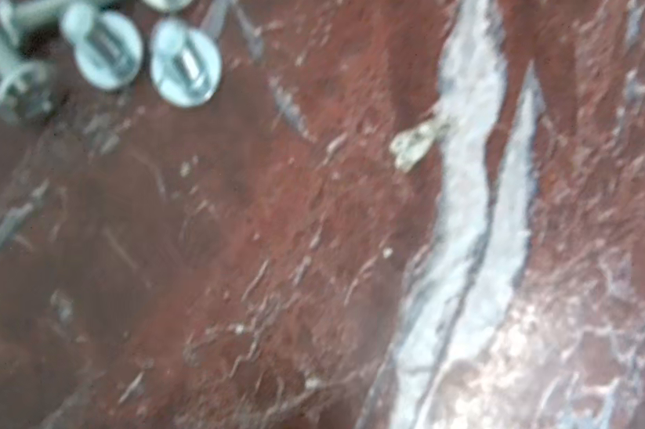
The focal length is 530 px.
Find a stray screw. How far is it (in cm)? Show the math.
Pixel: (103, 37)
Edge pixels: (74, 56), (135, 27)
Apparent span = √((135 − 74)² + (56 − 27)²) = 68 px
True span ≈ 1.1 cm
Depth = focal length × true span ÷ apparent span = 530 × 1.1 ÷ 68 = 8.6 cm
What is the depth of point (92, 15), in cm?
8.6
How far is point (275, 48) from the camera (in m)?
0.090
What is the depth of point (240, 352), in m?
0.095
